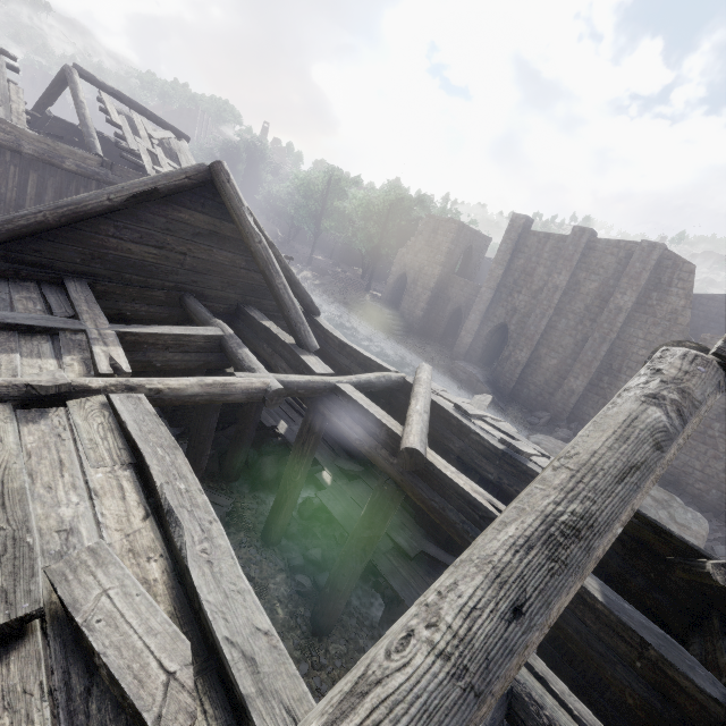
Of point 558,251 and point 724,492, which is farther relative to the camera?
point 558,251

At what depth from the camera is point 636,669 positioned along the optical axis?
409cm

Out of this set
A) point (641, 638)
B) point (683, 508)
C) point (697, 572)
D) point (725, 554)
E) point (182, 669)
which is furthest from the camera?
point (725, 554)

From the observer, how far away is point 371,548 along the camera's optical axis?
7.16m

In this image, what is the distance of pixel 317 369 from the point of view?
7930mm

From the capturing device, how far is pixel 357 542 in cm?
714

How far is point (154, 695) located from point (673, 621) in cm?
744

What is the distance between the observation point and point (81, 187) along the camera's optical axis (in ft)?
44.0

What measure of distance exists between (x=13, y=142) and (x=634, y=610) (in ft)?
62.2

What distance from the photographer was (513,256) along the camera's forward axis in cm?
2877

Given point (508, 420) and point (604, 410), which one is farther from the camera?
point (508, 420)

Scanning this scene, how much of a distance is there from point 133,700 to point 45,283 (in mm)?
7975

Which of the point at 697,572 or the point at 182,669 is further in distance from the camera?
the point at 697,572

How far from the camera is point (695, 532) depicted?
15430mm

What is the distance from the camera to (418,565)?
7945 mm

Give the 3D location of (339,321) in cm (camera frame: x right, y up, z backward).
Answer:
(-217, 386, -3388)

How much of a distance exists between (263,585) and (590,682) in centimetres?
661

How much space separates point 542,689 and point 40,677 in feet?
12.0

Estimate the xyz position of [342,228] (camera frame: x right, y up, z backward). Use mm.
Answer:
(-2645, 16942, -45750)

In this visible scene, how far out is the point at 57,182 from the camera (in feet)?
42.1

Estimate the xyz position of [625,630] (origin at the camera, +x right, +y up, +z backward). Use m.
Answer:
(3.01, -3.06, -4.16)

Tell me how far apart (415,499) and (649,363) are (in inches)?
176

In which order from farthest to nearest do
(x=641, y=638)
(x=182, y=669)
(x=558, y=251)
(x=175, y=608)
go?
1. (x=558, y=251)
2. (x=641, y=638)
3. (x=175, y=608)
4. (x=182, y=669)
